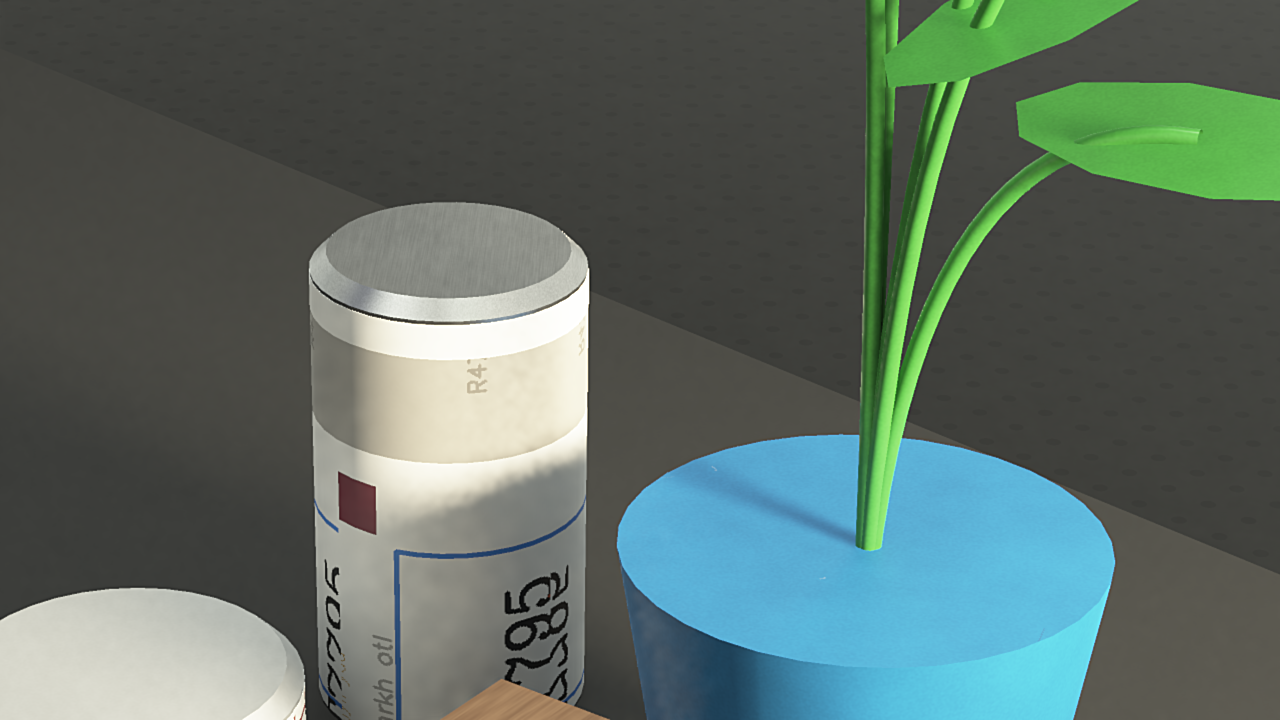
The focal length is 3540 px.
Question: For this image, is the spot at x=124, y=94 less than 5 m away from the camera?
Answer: Yes.

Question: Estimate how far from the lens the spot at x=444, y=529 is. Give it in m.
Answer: 0.83

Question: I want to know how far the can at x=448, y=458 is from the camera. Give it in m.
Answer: 0.82

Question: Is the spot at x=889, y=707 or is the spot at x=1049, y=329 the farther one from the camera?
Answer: spot at x=1049, y=329

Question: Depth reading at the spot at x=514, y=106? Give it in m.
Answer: 3.67

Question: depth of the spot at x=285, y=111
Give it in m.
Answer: 3.64

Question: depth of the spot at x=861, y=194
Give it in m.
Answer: 3.46

